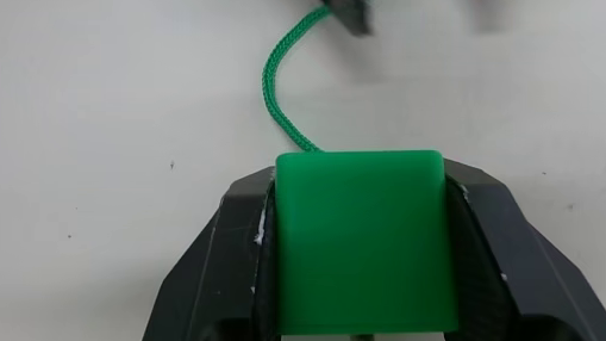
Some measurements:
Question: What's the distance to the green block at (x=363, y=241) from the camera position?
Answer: ~7.7 centimeters.

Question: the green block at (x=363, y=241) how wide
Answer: ~2.8 centimeters.

